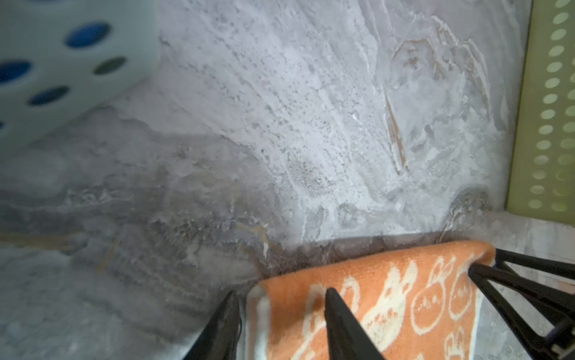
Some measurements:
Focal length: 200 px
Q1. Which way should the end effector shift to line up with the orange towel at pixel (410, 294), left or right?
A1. Easy: right.

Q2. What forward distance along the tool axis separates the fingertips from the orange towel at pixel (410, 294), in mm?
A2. 38 millimetres or so.

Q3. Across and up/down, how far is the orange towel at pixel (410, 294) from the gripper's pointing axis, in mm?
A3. Go 98 millimetres right and 48 millimetres down.

